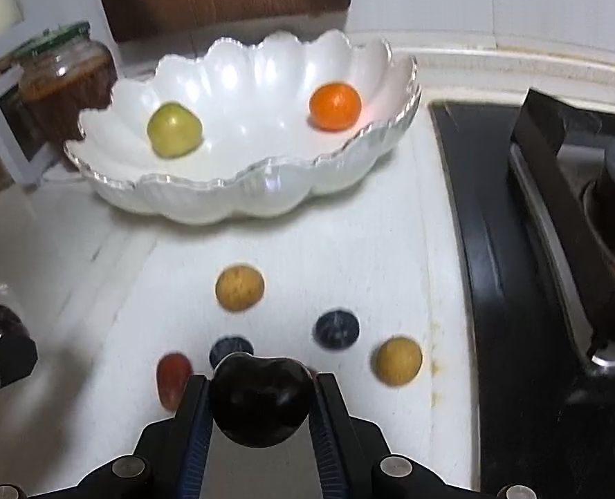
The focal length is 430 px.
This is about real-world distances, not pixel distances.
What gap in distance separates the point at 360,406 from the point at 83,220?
27.9cm

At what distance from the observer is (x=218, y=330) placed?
0.757 feet

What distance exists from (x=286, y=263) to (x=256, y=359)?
0.148m

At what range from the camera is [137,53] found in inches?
17.96

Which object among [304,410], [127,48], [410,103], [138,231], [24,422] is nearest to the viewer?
[304,410]

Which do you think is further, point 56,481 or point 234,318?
point 234,318

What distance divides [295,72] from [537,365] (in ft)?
1.173

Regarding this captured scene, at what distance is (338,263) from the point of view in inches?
10.18

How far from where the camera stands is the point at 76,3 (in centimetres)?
40.7

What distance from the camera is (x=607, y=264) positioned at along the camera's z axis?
166mm

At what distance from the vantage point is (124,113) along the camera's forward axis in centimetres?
36.6

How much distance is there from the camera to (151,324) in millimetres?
239

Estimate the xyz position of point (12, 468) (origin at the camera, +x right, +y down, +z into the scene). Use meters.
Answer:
(-0.161, 0.121, 0.171)

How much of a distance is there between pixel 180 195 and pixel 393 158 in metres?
0.180

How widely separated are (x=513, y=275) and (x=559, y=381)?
0.072 meters

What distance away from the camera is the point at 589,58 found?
0.375m

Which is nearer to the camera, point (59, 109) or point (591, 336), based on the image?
point (591, 336)

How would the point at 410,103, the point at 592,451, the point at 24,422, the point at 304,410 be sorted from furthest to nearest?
1. the point at 410,103
2. the point at 24,422
3. the point at 592,451
4. the point at 304,410

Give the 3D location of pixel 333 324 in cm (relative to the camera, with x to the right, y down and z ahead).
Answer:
(1.3, 3.7, 21.1)

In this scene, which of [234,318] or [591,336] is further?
[234,318]

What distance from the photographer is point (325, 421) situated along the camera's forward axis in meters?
0.096

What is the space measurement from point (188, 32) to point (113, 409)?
1.355 feet

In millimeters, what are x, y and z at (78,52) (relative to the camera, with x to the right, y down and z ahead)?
(-211, -193, 333)
